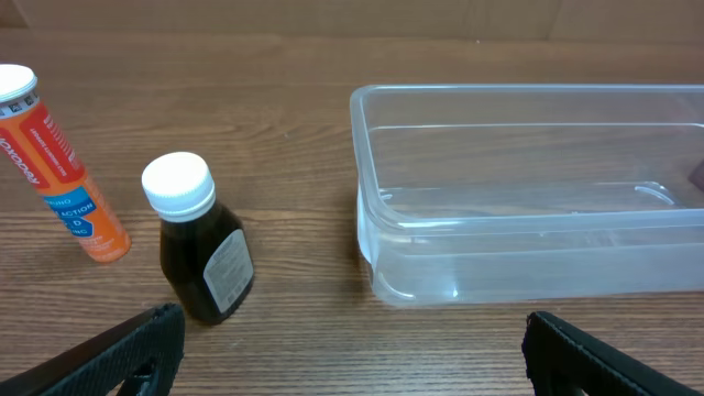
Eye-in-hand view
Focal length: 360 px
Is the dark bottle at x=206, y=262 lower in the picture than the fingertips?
No.
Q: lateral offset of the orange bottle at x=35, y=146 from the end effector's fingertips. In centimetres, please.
That's 16.5 cm left.
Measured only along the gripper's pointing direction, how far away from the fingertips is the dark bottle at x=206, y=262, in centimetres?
I'd say 8.3 cm.
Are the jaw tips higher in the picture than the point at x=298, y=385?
Yes.
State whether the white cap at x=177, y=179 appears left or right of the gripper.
Hmm, left.
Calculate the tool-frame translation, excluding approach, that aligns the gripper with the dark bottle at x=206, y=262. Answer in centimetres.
Move 7.7 cm left and 4.0 cm down.
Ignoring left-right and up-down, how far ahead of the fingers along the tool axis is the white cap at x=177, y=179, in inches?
3.1 in in the pointing direction.
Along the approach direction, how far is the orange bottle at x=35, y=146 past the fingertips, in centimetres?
It's 10.6 cm.
